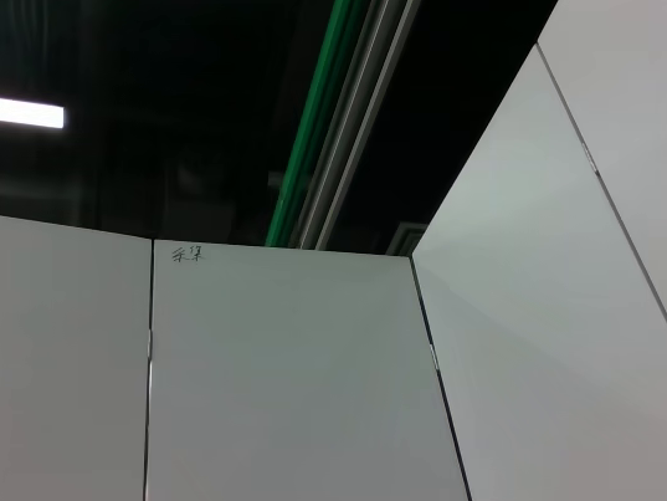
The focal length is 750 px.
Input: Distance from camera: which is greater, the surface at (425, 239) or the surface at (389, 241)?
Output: surface at (389, 241)
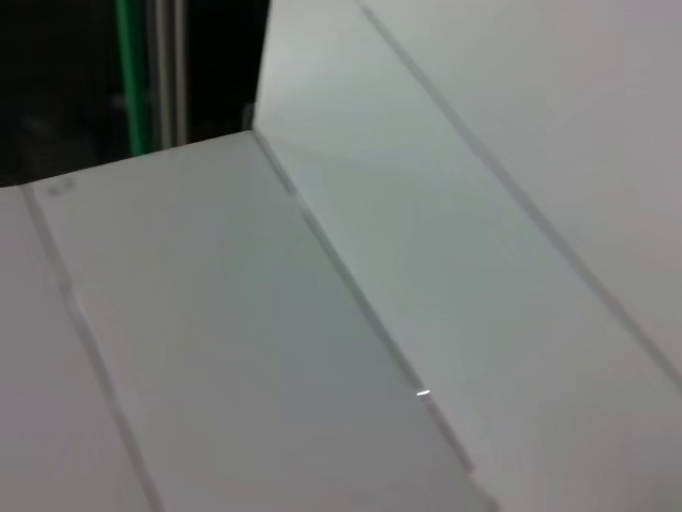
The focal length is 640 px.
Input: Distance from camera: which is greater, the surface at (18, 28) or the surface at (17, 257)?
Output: surface at (18, 28)
